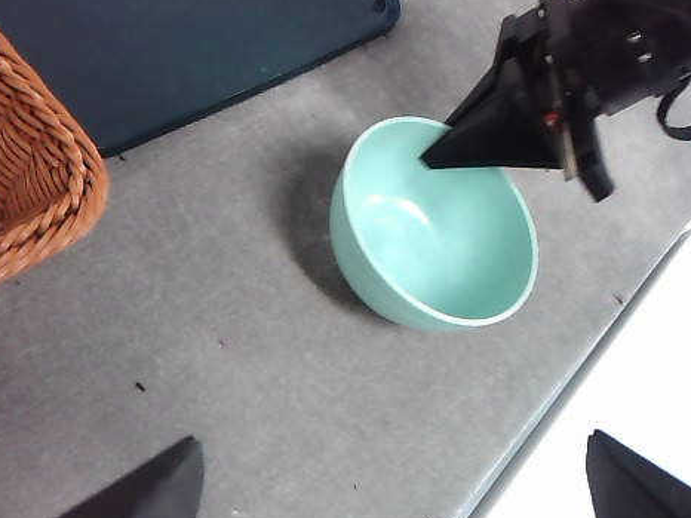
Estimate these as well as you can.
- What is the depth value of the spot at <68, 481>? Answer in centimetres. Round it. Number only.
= 29
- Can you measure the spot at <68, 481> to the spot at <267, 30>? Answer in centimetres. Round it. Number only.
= 29
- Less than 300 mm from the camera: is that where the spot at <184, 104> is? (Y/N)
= N
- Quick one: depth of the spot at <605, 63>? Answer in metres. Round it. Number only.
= 0.32
